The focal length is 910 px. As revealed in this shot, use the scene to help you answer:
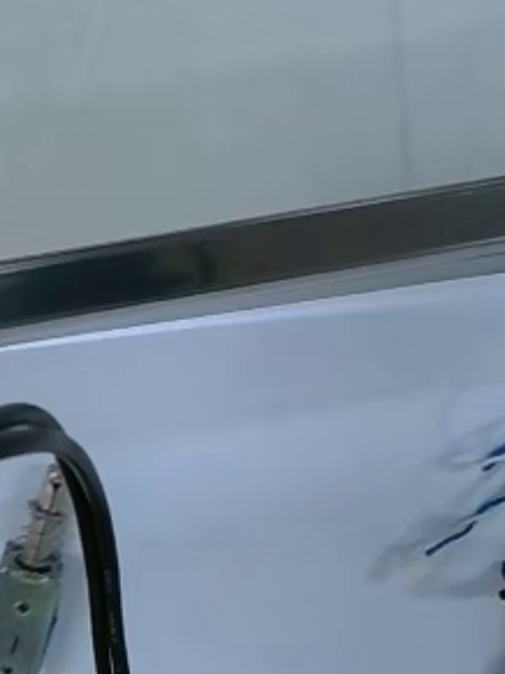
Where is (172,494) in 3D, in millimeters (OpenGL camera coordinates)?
(-18, -36, -206)

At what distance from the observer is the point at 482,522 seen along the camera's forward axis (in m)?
0.226

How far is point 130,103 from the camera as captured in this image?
0.189m

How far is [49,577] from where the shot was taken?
18.8 centimetres

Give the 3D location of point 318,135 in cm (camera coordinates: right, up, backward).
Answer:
(1.4, 4.3, -20.1)

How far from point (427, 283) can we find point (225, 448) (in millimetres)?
58

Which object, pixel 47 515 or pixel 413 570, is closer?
pixel 47 515

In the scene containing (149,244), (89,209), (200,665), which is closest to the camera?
(149,244)

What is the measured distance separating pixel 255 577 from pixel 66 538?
4.6cm

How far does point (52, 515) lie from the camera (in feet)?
0.624

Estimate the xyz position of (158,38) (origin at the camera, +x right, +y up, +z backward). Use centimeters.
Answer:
(-2.0, 6.2, -18.9)

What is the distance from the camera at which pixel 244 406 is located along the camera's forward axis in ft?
0.679

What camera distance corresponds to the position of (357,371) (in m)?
0.212

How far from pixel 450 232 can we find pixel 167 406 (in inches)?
2.74

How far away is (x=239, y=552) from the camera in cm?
21.3

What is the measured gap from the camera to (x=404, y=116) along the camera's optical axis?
0.205m

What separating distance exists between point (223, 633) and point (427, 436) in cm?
6.6

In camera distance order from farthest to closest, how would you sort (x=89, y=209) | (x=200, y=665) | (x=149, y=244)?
(x=200, y=665) > (x=89, y=209) > (x=149, y=244)

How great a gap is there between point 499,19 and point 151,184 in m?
0.083

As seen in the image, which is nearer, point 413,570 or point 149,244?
point 149,244

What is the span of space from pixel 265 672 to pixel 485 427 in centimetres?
7.8

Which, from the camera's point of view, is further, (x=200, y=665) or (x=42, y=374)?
(x=200, y=665)

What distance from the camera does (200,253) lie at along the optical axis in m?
0.172
